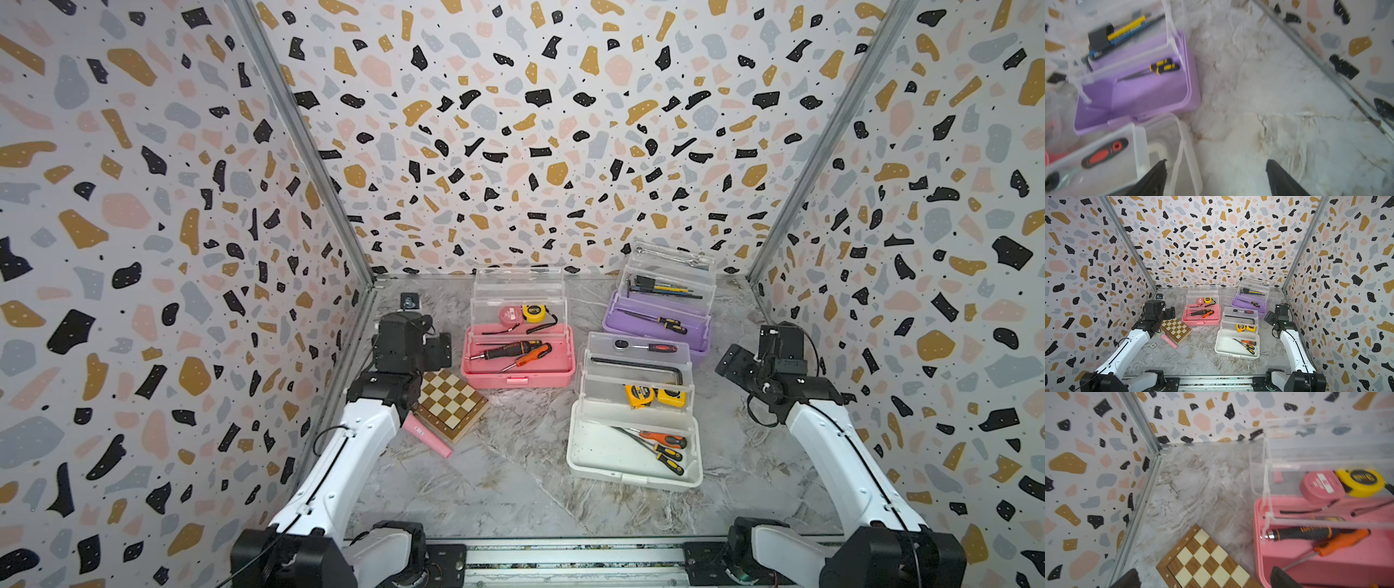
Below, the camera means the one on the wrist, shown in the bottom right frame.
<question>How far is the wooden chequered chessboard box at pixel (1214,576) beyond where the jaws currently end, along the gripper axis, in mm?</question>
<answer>about 98 millimeters</answer>
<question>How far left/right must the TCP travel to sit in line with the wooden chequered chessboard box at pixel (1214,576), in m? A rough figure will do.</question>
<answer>0.02 meters right</answer>
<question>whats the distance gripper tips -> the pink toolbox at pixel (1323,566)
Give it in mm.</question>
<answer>about 292 millimeters</answer>
